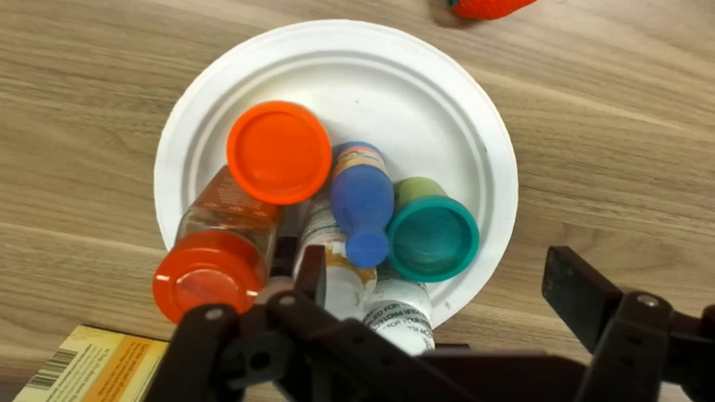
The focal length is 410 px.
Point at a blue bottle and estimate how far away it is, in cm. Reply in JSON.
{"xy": [361, 187], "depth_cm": 19.5}
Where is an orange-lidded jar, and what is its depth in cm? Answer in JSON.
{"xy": [212, 271], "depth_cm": 16.2}
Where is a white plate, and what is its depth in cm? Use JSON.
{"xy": [391, 95], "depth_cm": 24.2}
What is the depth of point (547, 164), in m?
0.265
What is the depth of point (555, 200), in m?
0.275
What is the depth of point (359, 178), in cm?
19.8
